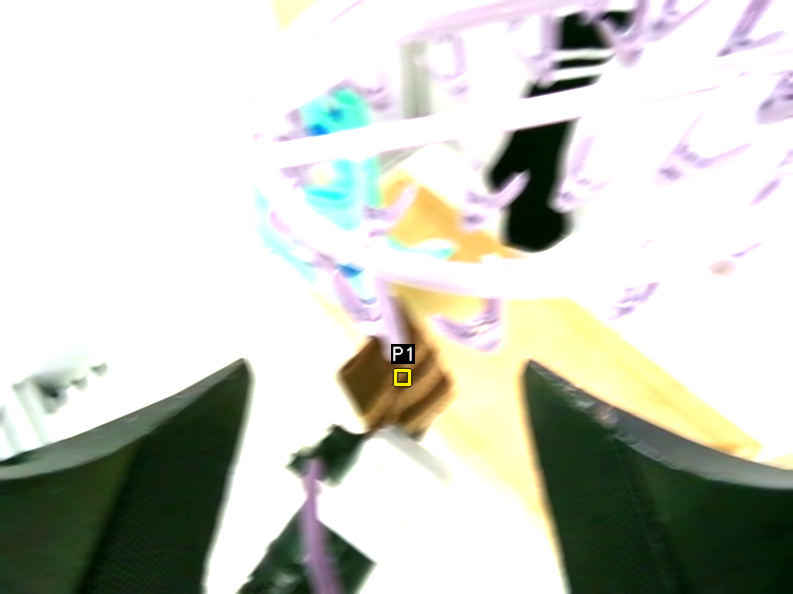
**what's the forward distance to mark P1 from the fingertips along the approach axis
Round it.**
7 centimeters

